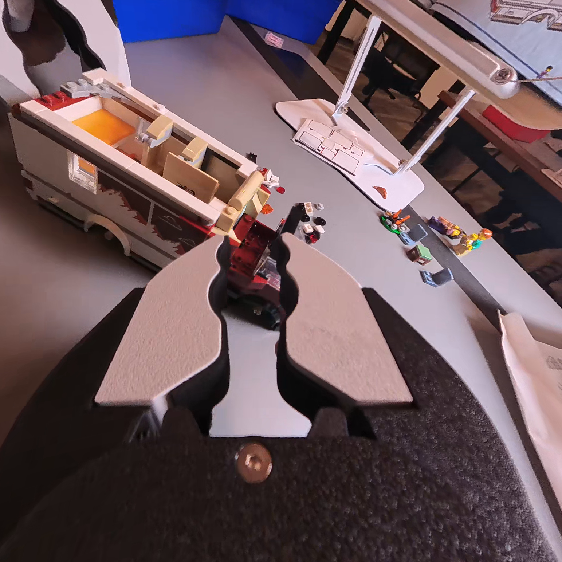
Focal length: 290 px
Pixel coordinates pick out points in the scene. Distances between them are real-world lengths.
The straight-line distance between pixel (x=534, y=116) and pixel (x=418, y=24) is 13.7 cm.
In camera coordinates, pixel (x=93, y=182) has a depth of 14.2 cm.
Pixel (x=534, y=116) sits 27.5 cm from the camera.
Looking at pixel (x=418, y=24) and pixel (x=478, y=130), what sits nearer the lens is pixel (x=418, y=24).
